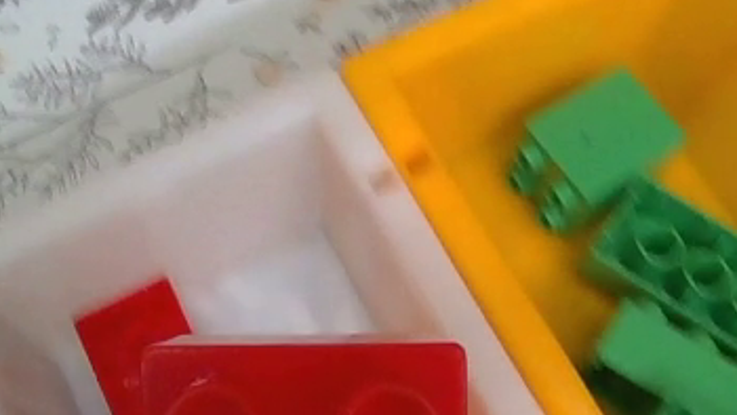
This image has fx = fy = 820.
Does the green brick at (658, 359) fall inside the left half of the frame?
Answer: no
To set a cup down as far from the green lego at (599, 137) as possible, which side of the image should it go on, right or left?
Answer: left
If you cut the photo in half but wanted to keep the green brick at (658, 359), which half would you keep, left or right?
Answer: right
